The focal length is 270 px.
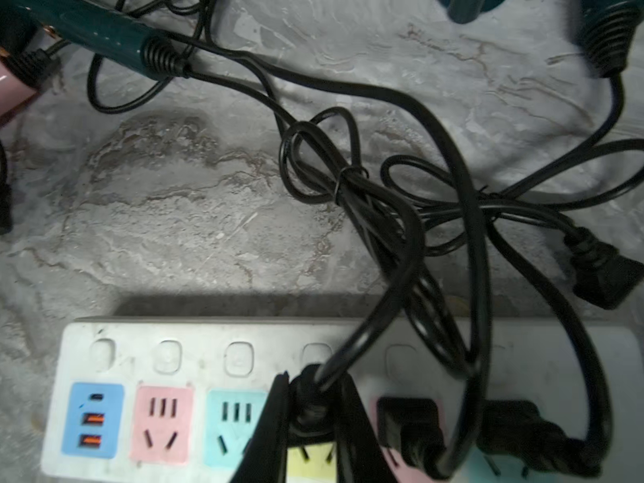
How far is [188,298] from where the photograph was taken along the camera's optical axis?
18.2 centimetres

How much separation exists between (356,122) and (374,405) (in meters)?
0.166

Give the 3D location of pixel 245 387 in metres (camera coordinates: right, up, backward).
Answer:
(-0.040, -0.070, -0.140)

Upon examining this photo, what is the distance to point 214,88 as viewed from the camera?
0.702ft

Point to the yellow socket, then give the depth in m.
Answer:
(313,466), 0.125 m

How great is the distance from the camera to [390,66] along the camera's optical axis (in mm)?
200

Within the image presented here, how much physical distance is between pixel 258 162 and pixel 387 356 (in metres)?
0.147

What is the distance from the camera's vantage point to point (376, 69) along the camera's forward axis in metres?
0.201

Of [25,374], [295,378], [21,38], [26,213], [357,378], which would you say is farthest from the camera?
[21,38]

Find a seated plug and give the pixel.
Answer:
[407, 417]

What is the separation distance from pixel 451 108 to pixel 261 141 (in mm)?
137

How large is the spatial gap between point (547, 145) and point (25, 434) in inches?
15.19

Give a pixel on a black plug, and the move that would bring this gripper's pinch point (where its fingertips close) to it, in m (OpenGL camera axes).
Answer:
[311, 401], offset (-0.001, 0.004, 0.014)

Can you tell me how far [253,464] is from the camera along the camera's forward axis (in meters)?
0.059

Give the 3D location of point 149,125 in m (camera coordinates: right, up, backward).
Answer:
(-0.140, 0.088, -0.214)

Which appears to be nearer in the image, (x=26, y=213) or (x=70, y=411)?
(x=70, y=411)

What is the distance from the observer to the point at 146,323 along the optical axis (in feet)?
0.496

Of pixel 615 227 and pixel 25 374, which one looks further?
pixel 25 374

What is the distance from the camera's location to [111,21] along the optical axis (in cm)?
20.0

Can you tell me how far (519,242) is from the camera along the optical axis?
0.166 meters
